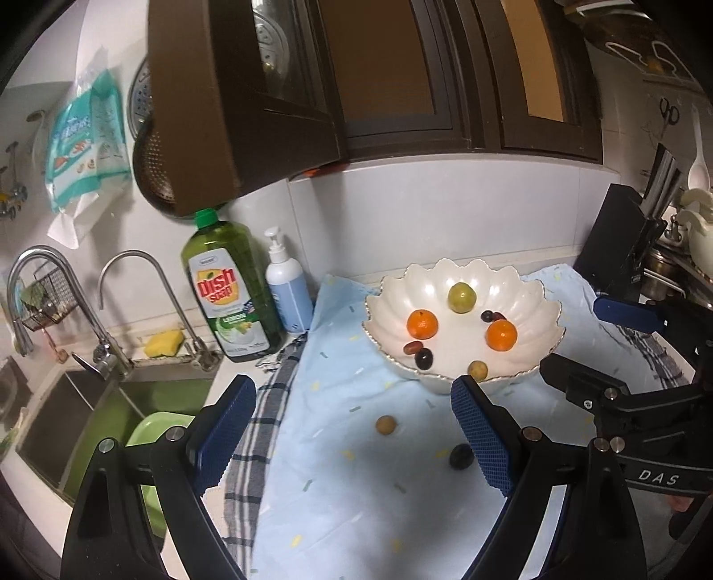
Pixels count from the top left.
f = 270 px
Based on this photo, what's the distance between the small brown fruit at x=386, y=424 and the green fruit at x=461, y=297?
a: 2.3 inches
b: 9.3 inches
c: 3.7 inches
d: 5.9 inches
b
Jaw opening for the white pump bottle at x=287, y=285?
a: 4.0 inches
b: 2.3 inches
b
farther from camera: the green tub or the small brown fruit at x=386, y=424?
a: the green tub
b: the small brown fruit
a
Estimate the true distance between the light blue cloth at x=356, y=481 and the white scalloped bowl at x=530, y=307.
a: 3.2 inches
b: 5.2 inches
c: 13.5 inches
d: 8.4 inches
c
Could you estimate how far the white pump bottle at x=287, y=285 is from the camera?
a: 24.9 inches
b: 10.5 inches
c: 16.1 inches
c
